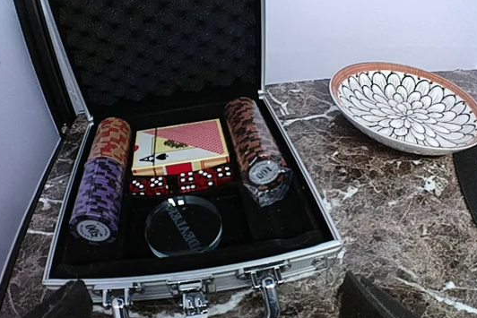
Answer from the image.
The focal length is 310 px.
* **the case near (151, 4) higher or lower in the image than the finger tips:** higher
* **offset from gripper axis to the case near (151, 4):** 5.8 centimeters to the left, 9.1 centimeters up
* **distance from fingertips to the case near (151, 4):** 25.9 centimeters
